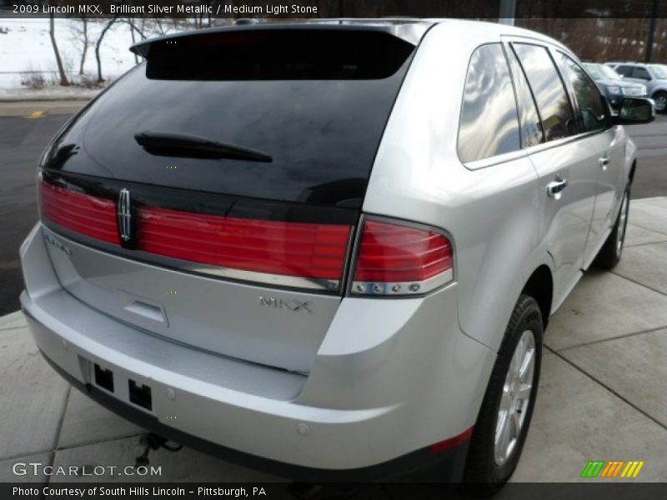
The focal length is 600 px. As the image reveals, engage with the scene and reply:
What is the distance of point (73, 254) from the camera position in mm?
2170

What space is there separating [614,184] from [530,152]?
1697mm

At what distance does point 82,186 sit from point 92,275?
12.4 inches

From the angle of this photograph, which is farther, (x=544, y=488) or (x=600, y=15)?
(x=600, y=15)

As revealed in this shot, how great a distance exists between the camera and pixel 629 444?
102 inches

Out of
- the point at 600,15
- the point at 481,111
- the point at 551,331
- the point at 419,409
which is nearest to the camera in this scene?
the point at 419,409

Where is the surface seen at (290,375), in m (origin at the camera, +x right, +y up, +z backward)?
(-0.12, -0.36, -1.71)

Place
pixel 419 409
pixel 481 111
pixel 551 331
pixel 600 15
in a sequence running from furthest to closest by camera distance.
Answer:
1. pixel 600 15
2. pixel 551 331
3. pixel 481 111
4. pixel 419 409

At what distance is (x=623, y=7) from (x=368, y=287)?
47825mm

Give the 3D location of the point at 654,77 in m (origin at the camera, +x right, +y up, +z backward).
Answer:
(11.90, 6.42, -22.11)

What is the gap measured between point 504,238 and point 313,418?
86cm

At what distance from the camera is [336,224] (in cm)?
161

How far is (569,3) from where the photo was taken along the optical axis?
1662 inches

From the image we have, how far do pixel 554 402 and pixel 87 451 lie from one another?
216cm

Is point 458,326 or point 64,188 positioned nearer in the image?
point 458,326

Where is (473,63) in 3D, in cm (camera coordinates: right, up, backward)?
(49, 66, -209)

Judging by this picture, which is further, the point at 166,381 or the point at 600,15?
the point at 600,15

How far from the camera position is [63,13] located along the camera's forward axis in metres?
30.0

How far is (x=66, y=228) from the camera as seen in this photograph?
7.15 ft

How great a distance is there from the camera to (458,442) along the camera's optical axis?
182 cm

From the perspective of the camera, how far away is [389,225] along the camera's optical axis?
1.60 meters

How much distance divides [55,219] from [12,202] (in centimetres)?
546

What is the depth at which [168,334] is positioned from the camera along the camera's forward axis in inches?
76.2
